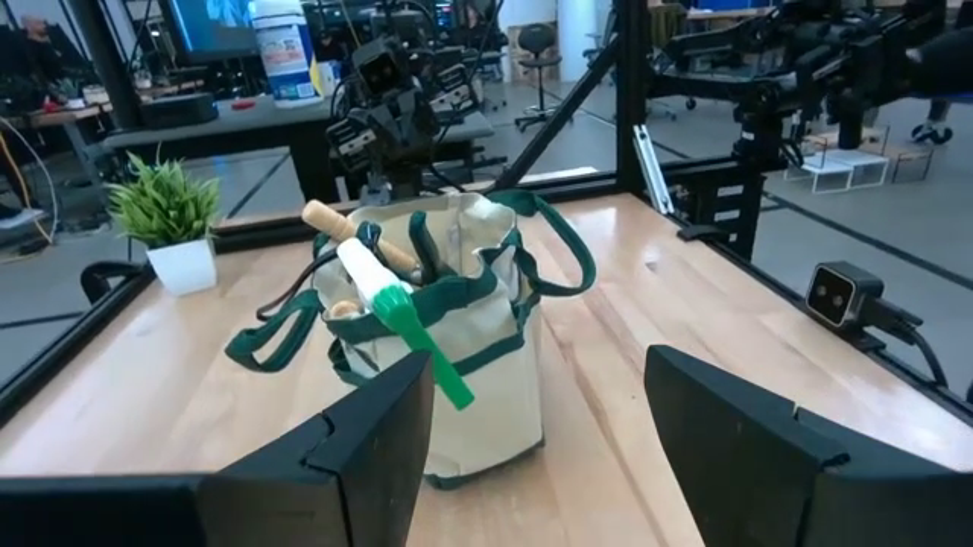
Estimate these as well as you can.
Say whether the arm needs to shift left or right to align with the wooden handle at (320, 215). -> left
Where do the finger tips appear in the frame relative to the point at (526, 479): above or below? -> above
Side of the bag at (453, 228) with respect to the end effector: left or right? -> left
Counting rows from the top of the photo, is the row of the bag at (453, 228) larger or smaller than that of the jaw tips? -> smaller
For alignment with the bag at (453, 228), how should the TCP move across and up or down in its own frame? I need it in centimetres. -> left by 4.1; down by 4.3
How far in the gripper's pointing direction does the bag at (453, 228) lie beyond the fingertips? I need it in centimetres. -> 29.2
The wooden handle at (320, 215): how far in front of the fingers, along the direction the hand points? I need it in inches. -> 9.1
